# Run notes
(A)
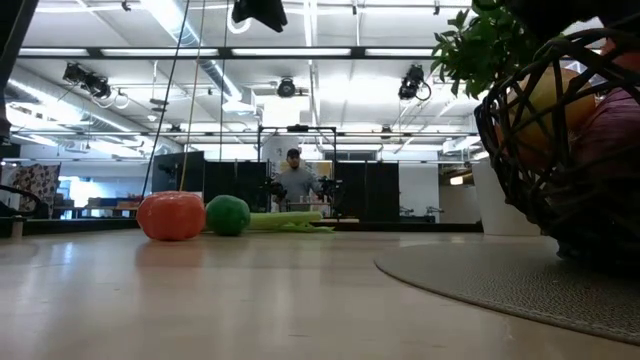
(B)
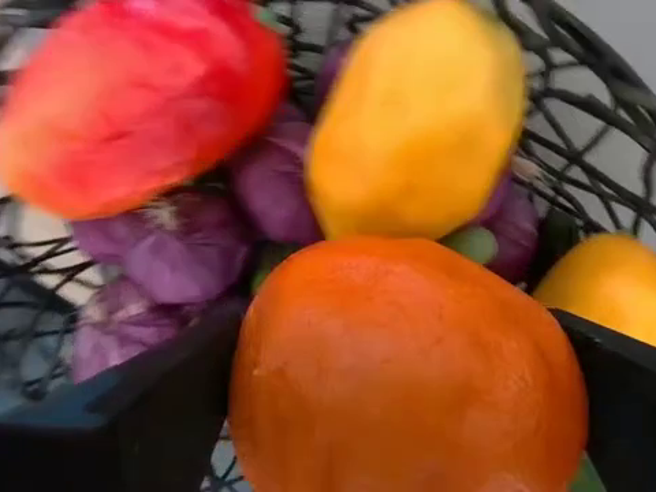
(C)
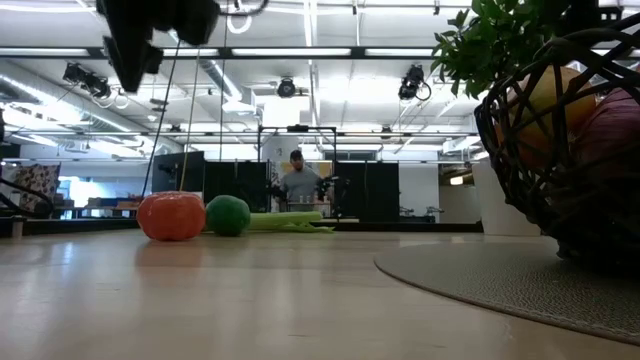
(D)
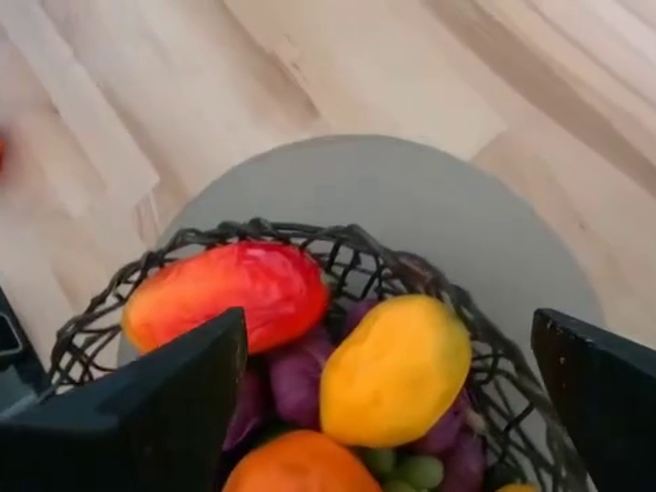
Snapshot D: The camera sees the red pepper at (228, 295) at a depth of 21.2 centimeters.
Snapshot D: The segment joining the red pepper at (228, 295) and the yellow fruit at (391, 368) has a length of 8.3 centimeters.
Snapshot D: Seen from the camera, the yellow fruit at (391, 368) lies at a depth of 18.3 centimeters.
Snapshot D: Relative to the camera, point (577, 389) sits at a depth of 8.6 centimeters.
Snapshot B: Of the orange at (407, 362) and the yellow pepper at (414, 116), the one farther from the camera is the yellow pepper.
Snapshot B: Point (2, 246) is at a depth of 21.2 centimeters.
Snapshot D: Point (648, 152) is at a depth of 27.2 centimeters.
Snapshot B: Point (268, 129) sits 15.9 centimeters from the camera.
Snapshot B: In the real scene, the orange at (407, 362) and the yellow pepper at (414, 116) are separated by 6.4 centimeters, point to point.
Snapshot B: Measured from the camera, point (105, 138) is 13.4 centimeters away.
